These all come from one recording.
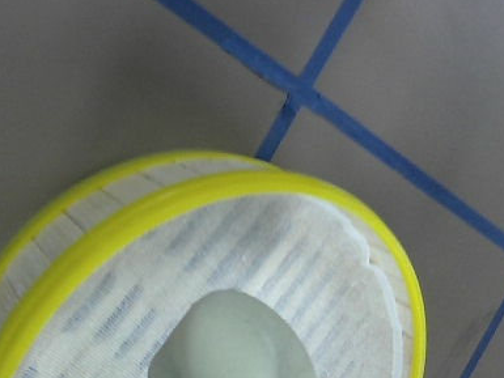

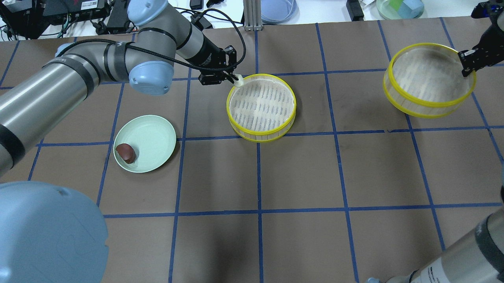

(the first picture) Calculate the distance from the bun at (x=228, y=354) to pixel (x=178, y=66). 15.7 centimeters
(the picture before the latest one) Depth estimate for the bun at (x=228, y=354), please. 15.4 centimeters
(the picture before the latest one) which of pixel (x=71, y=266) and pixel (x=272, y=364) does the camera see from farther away pixel (x=71, y=266)
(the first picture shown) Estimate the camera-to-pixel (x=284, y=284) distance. 29.8 centimeters
